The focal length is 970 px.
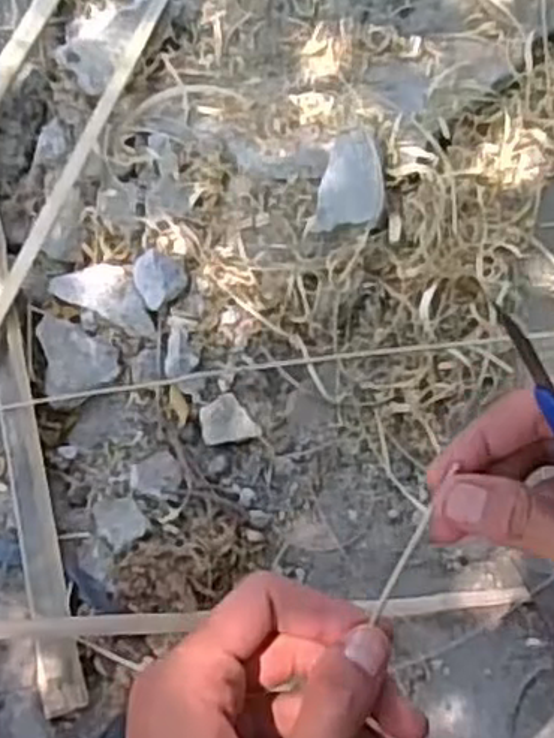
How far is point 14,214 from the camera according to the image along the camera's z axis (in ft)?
3.549

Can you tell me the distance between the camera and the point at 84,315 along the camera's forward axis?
1.021 meters

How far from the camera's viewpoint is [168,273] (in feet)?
3.358

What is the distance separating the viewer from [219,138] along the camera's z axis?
107.7 centimetres

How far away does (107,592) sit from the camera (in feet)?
2.924

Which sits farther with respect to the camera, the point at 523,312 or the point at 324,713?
the point at 523,312

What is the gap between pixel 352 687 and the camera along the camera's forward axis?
0.317 m

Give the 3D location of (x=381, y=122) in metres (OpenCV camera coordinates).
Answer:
(0.110, -0.260, 1.025)

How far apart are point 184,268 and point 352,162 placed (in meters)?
0.209

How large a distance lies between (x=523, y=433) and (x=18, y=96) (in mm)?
935

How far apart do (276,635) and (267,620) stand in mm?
11

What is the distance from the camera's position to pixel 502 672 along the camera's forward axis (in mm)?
894

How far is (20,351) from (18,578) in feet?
0.741

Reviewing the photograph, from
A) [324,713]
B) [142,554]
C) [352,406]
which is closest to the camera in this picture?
[324,713]

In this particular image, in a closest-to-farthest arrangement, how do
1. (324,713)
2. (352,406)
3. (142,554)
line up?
(324,713) → (142,554) → (352,406)

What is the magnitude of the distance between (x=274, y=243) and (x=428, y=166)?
18.4cm

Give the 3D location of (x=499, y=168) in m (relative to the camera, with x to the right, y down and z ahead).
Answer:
(0.253, -0.228, 1.101)

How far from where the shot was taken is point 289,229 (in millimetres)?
1048

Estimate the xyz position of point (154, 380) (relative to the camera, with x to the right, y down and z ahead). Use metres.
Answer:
(-0.123, 0.012, 0.980)

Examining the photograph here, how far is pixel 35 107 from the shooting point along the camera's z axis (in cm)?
113.9

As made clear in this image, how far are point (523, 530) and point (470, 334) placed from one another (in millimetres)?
709

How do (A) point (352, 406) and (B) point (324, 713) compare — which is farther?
(A) point (352, 406)

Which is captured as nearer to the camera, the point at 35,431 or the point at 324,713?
the point at 324,713
